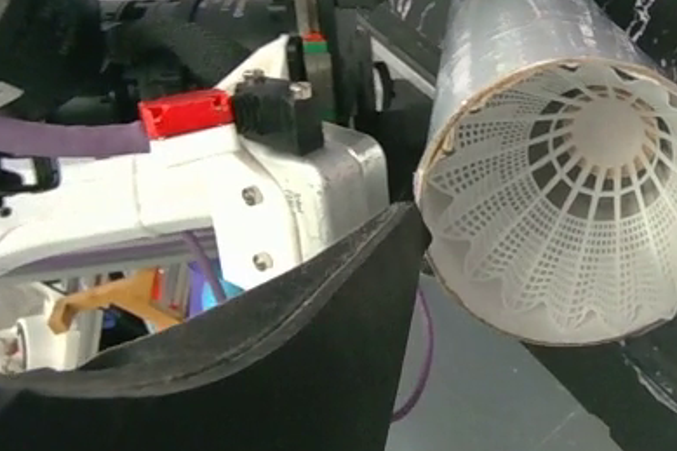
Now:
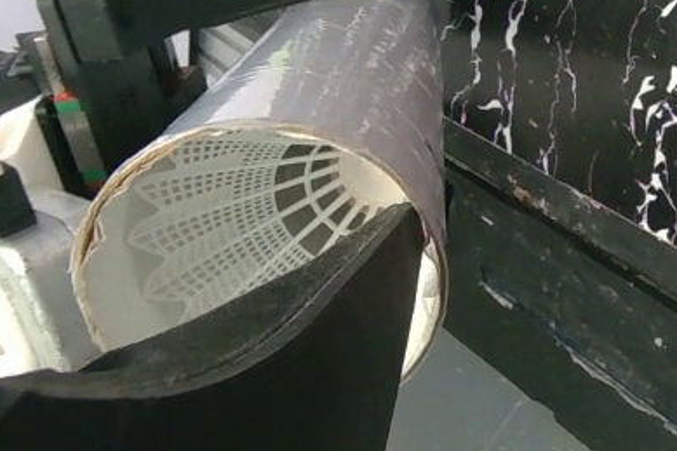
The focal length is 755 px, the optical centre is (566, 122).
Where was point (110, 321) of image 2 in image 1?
hidden
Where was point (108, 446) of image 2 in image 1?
on the gripper
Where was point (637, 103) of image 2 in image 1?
out of view
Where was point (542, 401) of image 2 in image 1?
[599, 415]
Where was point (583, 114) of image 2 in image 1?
out of view
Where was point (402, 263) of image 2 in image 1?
on the gripper
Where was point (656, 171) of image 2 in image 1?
out of view
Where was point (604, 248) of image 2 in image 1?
out of view
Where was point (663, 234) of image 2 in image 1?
out of view
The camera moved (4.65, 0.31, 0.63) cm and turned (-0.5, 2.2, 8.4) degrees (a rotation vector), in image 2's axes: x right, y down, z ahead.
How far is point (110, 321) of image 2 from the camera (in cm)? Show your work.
Same point in image 1: hidden, so can't triangulate
Estimated depth ≈ 14.9 cm
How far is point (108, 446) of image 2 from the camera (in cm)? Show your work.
Same point in image 1: it moves with the camera, so can't triangulate
Estimated depth ≈ 4.9 cm
